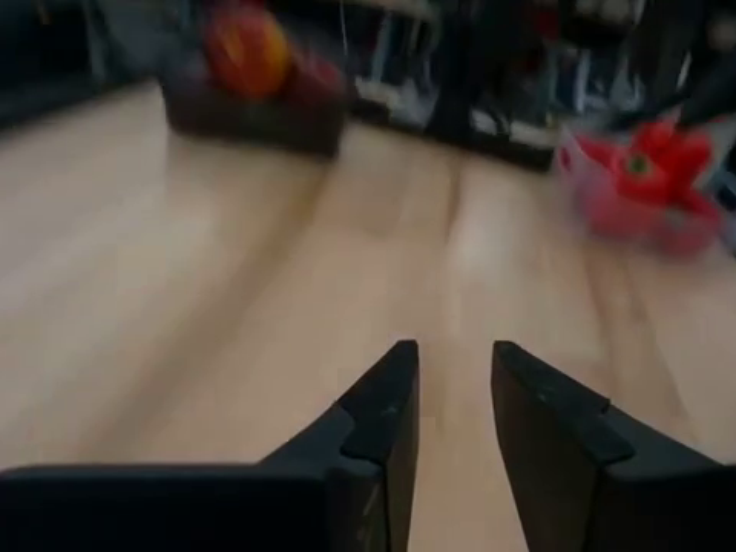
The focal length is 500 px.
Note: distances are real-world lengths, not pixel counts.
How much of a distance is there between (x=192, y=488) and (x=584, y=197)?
1.707 feet

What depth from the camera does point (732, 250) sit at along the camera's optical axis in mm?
543

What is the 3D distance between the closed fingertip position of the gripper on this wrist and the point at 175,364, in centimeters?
21.5

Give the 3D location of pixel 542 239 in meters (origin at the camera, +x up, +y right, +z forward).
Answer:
(0.036, 0.172, 0.478)

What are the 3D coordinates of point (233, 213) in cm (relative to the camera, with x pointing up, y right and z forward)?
(5.1, -10.8, 41.7)

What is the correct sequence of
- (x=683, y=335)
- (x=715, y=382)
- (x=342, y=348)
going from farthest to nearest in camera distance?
(x=683, y=335) > (x=715, y=382) > (x=342, y=348)

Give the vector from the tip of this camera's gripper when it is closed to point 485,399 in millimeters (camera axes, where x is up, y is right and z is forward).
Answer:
(-55, 51, 188)

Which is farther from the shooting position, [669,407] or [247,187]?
[247,187]

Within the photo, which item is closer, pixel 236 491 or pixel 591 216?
pixel 236 491

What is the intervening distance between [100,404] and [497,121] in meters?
0.576

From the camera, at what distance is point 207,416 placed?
0.843ft

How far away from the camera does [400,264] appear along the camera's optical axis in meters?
0.401

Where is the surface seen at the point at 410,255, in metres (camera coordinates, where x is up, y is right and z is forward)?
(0.017, 0.036, 0.414)

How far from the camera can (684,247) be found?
0.484m

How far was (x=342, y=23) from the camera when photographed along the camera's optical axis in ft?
9.883

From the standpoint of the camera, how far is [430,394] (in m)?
0.292

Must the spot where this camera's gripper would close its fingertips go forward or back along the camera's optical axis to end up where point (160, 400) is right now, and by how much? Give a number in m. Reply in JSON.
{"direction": "forward", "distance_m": 0.153}

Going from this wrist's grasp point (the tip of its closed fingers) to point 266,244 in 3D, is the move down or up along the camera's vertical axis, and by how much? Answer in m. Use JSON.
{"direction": "up", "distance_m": 0.044}

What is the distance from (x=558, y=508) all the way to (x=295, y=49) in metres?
0.514

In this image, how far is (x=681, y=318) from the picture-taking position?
0.407 m

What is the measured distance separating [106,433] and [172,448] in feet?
0.102

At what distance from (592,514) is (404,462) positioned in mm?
30

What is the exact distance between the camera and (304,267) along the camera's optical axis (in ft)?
1.229

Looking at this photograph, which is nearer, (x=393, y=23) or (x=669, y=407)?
(x=669, y=407)

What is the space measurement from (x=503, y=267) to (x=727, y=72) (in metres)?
0.230

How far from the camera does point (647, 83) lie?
26.5 cm

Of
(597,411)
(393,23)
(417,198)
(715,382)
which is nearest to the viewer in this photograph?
(597,411)
